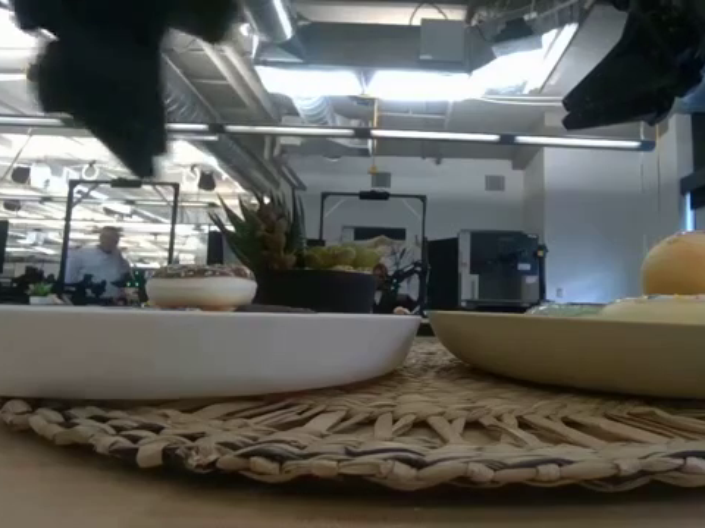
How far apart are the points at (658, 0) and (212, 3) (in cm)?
31.3
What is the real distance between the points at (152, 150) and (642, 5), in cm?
37.9
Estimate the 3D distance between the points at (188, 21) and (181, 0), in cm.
1.7
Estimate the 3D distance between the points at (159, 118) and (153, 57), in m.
0.029
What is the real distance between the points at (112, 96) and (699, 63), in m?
0.379
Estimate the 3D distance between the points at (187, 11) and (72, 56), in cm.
9.2
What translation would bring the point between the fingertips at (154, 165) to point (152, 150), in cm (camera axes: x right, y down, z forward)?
0.7, -0.4, -1.6
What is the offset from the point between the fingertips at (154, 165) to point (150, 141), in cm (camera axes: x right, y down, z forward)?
0.7, -0.8, -1.7
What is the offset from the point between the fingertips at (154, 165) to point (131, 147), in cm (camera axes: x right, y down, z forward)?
-1.7, -1.1, 0.8
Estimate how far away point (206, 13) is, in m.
0.293
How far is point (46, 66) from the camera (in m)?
0.284
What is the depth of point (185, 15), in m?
0.293
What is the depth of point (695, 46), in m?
0.299
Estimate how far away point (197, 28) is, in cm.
30.5
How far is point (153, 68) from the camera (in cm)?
23.6
